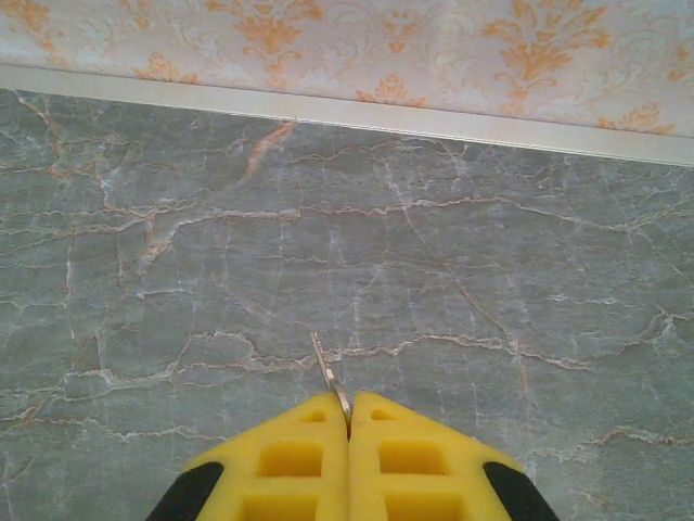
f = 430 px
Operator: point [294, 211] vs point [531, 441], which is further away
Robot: point [294, 211]
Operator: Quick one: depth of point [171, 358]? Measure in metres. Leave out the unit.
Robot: 0.175
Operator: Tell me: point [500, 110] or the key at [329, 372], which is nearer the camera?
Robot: key at [329, 372]
